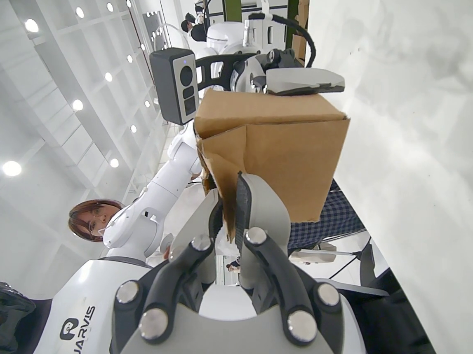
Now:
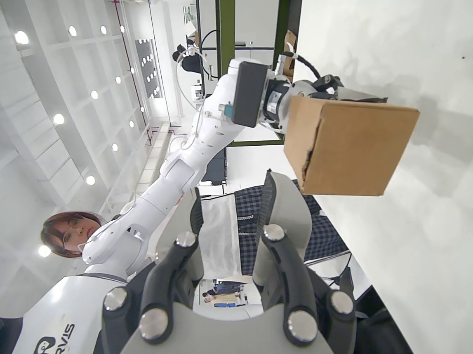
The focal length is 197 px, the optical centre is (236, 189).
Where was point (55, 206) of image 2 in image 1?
[85, 189]
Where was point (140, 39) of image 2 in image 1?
[147, 12]
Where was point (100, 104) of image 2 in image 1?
[115, 86]
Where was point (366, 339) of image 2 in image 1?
[385, 317]
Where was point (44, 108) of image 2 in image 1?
[62, 95]
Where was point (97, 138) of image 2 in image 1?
[116, 120]
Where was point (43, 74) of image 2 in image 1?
[57, 60]
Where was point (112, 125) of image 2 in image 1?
[129, 107]
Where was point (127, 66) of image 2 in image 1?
[137, 42]
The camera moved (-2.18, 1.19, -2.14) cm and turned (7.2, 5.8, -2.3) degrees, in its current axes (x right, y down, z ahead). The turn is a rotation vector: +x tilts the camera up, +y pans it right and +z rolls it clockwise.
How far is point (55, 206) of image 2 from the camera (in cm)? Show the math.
In image 1: (85, 189)
Lens distortion: too large to triangulate
Depth by eye ≈ 391.8 cm
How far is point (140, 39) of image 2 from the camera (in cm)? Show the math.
In image 1: (147, 12)
Lens distortion: too large to triangulate
Depth by eye ≈ 584.7 cm
